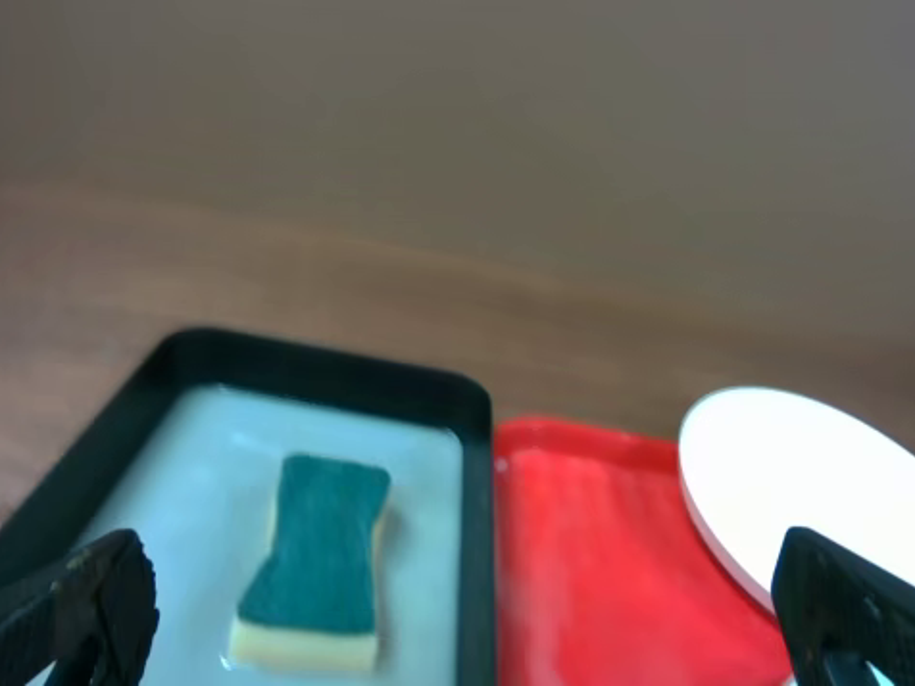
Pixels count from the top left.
Q1. What translation, in centimeters, carries the fingertip point onto the sponge? Express it along the camera axes: x right, y down, z forward.
A1. (-5.9, 6.8, 14.0)

